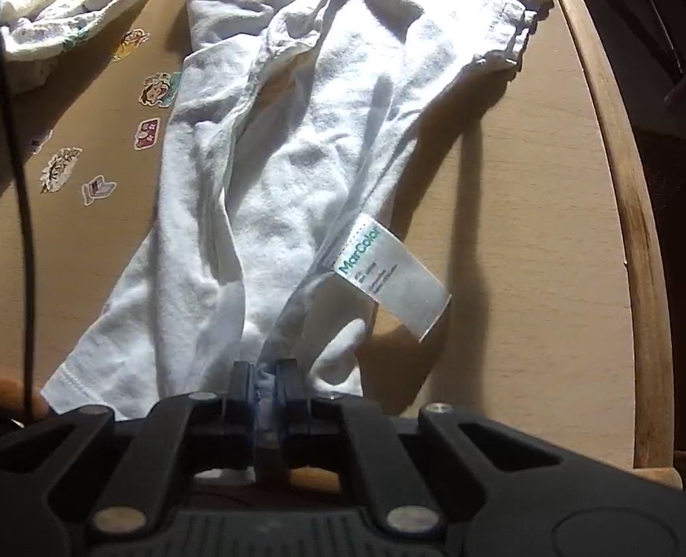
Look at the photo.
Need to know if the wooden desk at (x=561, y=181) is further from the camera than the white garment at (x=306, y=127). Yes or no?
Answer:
No.
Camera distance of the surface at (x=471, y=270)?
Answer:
7 inches.
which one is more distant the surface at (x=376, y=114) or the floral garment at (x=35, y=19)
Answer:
The floral garment at (x=35, y=19).
